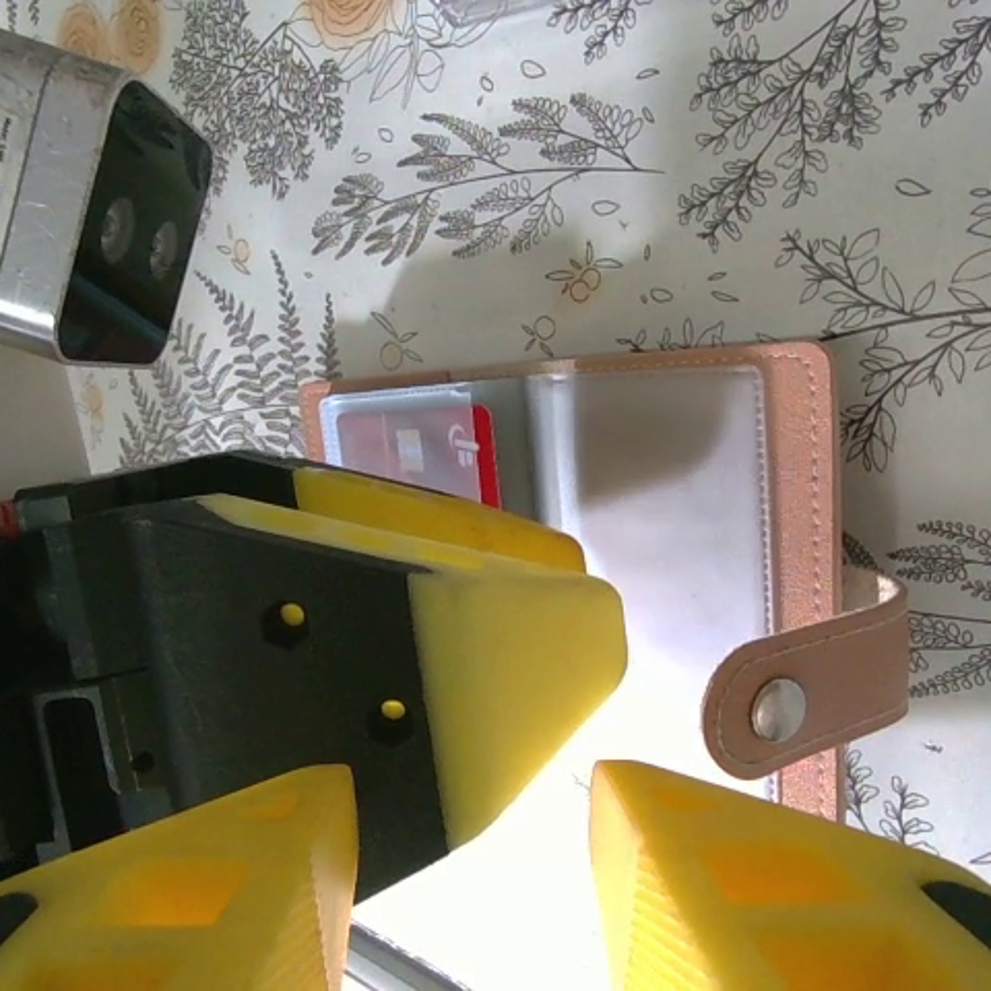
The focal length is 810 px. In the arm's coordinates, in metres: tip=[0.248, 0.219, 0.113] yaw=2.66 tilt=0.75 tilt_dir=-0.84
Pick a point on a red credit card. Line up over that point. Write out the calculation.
Red credit card: at (438, 449)
Going straight down, the gripper lands at: (515, 774)
Error right in the picture ≈ -0.081 m
Error up in the picture ≈ 0.026 m
Picture right, in the arm's axes = (cos(yaw), sin(yaw)) = (cos(2.66), sin(2.66)) = (-0.886, 0.463)
Picture up, in the arm's axes = (-sin(yaw), cos(yaw)) = (-0.463, -0.886)
Move = error right × picture right + error up × picture up = -0.081 × (-0.886, 0.463) + 0.026 × (-0.463, -0.886) = (0.060, -0.061) m
Goal = tip + move = (0.248, 0.219) + (0.060, -0.061) = (0.308, 0.158) m
Distance to move = √(0.060² + (-0.061)²) = 0.086 m
Lined up already (within 0.02 m)? 0.086 ≥ 0.02, so no
